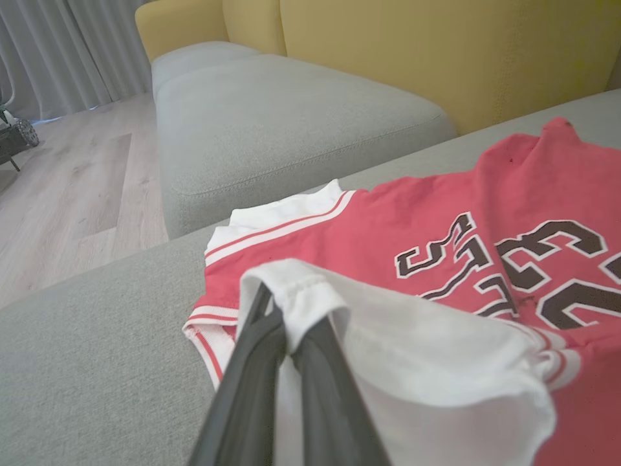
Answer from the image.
Q: Assess if point (319, 74) is at a larger distance from the camera than point (133, 47). Return a boolean.
A: False
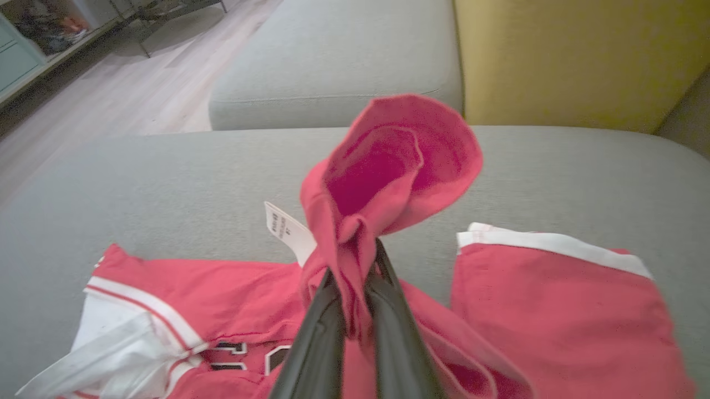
Q: Assess if point (78, 110) is at a larger distance from the camera than point (550, 299). Return a boolean.
A: True
